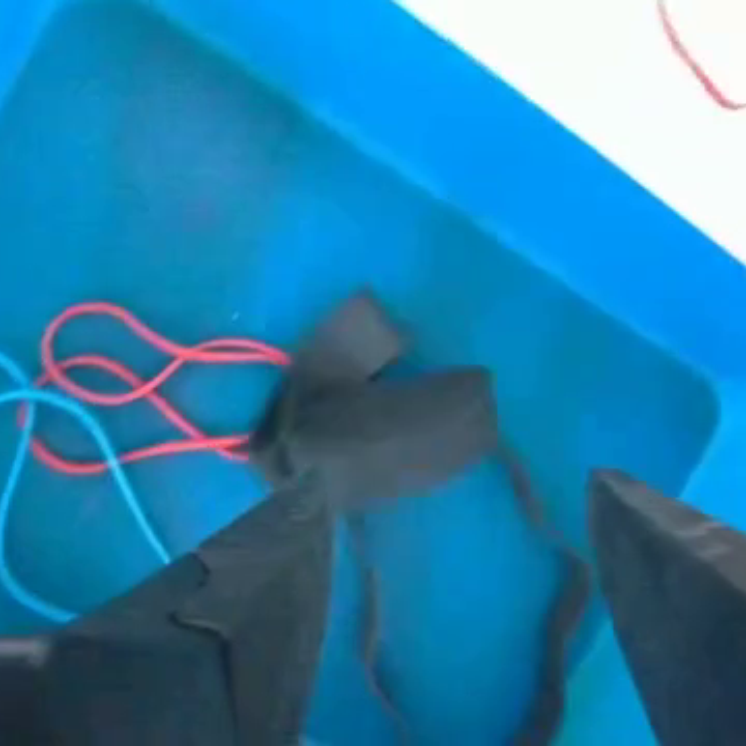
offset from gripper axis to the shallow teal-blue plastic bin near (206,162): Left: 2.4 in and up: 1.9 in.
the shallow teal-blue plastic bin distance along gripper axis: 3.4 in.
